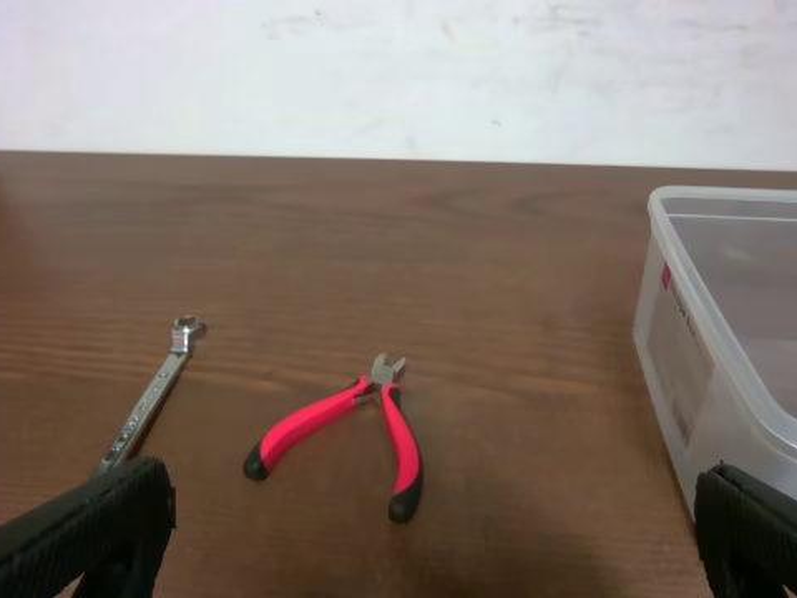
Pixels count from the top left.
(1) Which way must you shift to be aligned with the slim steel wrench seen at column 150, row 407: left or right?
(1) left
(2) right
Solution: 1
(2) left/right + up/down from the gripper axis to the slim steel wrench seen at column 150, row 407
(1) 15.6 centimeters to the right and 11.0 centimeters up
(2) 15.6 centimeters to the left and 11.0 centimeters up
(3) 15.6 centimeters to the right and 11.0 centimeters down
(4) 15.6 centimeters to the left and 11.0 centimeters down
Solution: 4
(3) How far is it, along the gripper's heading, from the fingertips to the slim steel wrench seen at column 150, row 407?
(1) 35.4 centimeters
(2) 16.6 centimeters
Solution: 2
